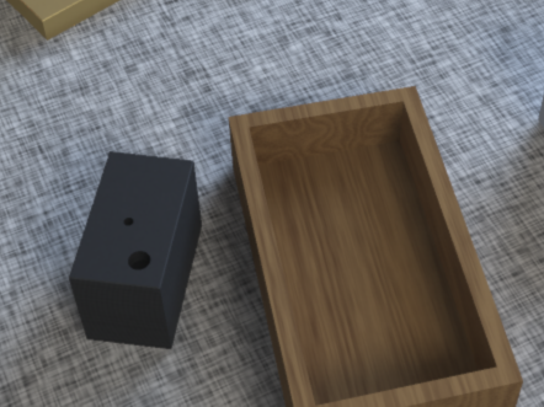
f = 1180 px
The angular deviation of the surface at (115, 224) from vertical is 90°.
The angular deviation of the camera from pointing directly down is 36°.
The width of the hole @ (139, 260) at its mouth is 10 millimeters.
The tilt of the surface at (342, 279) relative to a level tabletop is 0°.
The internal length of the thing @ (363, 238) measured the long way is 148 millimeters.
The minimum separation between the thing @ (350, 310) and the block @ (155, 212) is 21 millimeters.
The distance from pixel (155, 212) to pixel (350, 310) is 99 millimeters.
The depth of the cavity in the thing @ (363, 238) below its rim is 31 millimeters.
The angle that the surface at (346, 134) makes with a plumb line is 0°.
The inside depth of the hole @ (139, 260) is 7 millimeters.
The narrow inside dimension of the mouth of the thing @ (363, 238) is 77 millimeters.
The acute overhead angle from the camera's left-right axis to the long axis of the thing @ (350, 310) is 79°.
